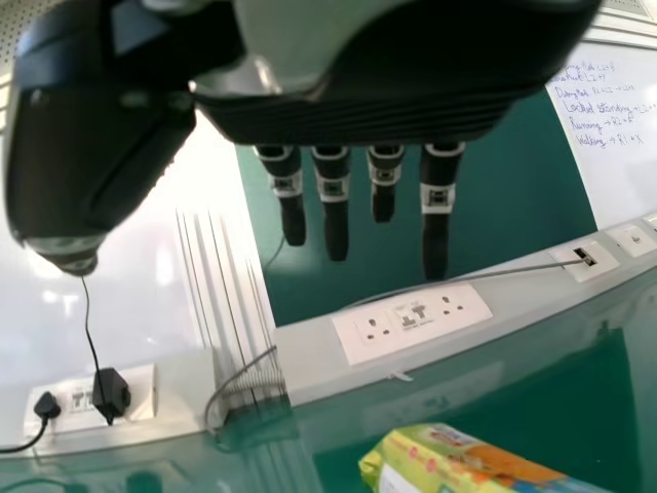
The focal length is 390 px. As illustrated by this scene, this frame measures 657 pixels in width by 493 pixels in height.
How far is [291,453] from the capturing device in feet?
1.255

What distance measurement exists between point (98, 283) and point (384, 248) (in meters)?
0.490

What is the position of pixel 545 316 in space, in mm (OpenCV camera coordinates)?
(304, 109, 555)

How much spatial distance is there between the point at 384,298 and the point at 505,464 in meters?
0.507

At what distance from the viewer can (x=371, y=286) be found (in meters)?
0.632

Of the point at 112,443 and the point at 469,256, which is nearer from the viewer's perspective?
the point at 112,443

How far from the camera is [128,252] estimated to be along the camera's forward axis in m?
0.585

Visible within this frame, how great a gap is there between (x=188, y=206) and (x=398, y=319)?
388mm

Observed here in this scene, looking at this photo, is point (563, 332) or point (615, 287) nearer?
point (563, 332)

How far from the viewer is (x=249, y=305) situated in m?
0.601

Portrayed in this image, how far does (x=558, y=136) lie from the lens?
0.760 meters

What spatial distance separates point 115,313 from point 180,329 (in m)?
0.117

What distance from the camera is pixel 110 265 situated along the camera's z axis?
57.7 cm

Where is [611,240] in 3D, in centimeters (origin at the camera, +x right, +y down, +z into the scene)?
(51.8, -1.3, 66.9)

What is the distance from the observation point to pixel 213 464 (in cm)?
37.7

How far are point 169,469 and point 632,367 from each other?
54.9 cm

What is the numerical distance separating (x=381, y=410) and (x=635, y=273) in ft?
1.757

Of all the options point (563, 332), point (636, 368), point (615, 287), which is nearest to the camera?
point (636, 368)

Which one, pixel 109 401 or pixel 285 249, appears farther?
pixel 285 249

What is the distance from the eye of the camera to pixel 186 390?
19.13 inches

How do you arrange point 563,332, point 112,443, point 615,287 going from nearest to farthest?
1. point 112,443
2. point 563,332
3. point 615,287

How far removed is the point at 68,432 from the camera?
0.413 meters

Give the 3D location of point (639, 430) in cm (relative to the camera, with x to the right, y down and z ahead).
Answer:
(26.9, 17.1, 27.5)
